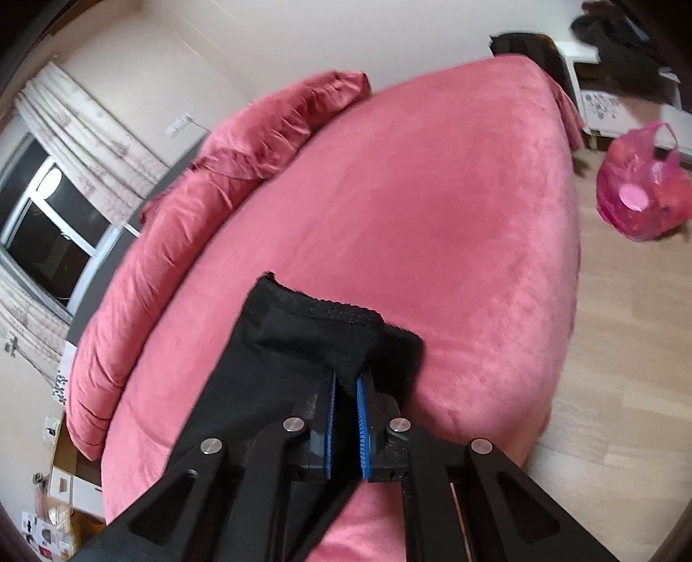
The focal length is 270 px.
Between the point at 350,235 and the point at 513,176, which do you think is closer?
the point at 513,176

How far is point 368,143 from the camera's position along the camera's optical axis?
1.359 feet

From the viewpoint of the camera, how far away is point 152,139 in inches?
53.51

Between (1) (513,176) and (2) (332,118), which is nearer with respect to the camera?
(1) (513,176)

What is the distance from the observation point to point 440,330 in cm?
16.6

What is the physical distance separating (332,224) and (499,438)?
282 mm

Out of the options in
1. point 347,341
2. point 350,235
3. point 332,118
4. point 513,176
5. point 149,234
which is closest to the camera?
point 347,341

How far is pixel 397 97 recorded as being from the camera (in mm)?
535

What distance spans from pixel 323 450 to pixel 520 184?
0.831 feet

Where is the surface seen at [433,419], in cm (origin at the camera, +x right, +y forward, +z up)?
(5.2, 13.7, -6.8)

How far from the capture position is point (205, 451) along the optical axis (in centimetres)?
6.1

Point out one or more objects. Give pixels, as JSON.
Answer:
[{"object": "curtained window", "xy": [47, 234]}, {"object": "wooden floor", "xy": [627, 346]}, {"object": "black pants", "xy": [302, 342]}, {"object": "pink plastic bag", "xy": [640, 190]}]

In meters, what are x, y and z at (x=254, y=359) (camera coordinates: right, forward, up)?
(-0.066, 0.189, -0.043)

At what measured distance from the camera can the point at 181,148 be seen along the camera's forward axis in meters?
1.535

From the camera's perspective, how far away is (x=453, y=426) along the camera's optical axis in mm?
128

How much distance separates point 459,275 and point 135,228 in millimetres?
1991

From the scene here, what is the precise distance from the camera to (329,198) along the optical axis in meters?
0.365

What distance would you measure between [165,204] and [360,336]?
80.7cm
